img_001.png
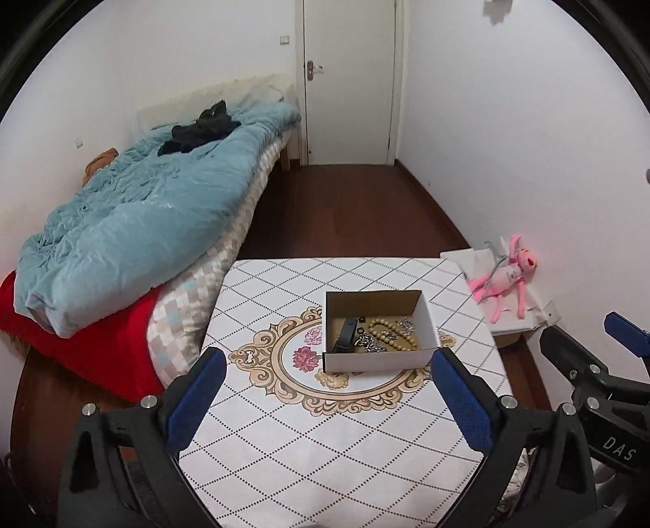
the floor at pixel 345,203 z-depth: 66.2in
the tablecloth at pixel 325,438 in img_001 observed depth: 12.1in
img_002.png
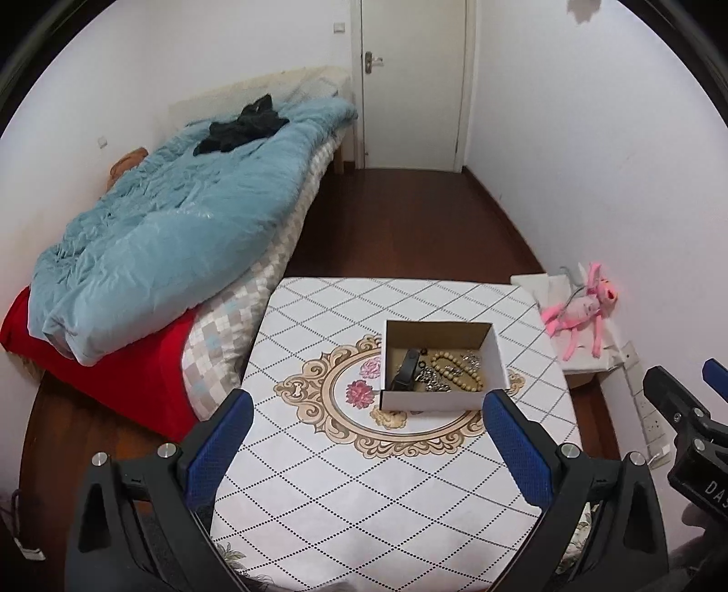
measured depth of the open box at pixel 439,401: 14.2in
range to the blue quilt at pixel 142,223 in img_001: 16.8in
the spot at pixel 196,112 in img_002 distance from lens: 60.2in
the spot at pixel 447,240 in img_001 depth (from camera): 54.9in
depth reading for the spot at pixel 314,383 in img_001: 14.7in
